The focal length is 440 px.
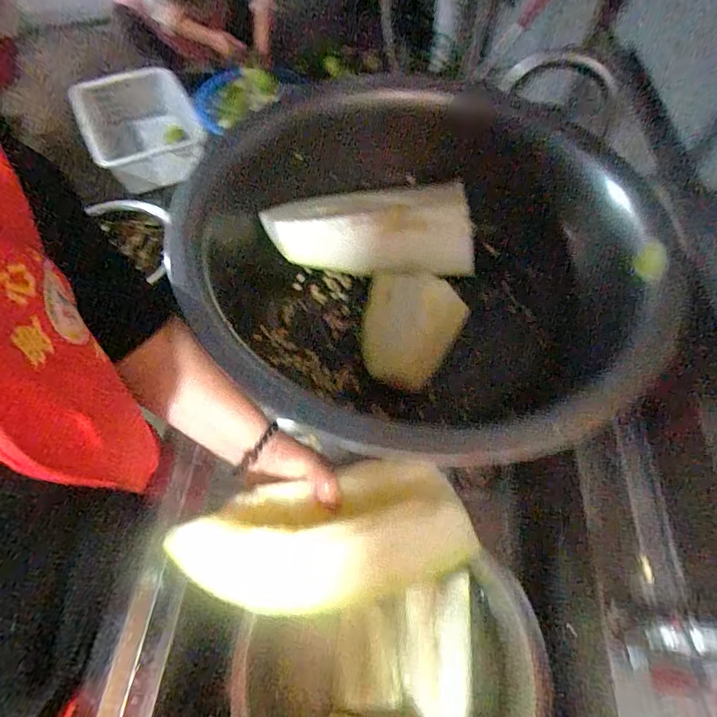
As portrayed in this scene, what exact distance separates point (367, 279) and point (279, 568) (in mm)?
348

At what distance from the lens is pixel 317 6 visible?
0.41 m

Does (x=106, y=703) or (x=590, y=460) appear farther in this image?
(x=590, y=460)

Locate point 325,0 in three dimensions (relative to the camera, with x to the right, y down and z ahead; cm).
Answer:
(-3.0, -32.9, 39.0)

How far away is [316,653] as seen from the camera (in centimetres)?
57.8

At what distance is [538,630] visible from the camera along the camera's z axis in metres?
0.56

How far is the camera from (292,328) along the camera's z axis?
54.7cm

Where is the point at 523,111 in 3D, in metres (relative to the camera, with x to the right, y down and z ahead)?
(0.228, -0.341, 0.597)

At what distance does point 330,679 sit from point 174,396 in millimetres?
418

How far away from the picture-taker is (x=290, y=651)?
0.57m

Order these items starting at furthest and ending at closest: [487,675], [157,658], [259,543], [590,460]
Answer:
[487,675] > [590,460] > [157,658] > [259,543]

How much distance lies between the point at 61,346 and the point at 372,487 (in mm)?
296

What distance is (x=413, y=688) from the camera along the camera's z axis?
56.6 cm

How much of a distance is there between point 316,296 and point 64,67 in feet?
1.44

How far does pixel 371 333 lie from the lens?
0.56m

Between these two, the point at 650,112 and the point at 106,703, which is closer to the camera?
the point at 106,703

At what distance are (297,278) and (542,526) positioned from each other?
43.3 centimetres

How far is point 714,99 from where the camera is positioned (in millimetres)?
503

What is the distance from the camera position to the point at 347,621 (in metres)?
0.59

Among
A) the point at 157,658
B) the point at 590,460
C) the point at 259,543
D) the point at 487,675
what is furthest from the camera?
the point at 487,675

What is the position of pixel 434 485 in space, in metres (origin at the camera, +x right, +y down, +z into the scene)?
(0.073, 0.121, 0.436)

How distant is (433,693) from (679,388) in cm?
46.3
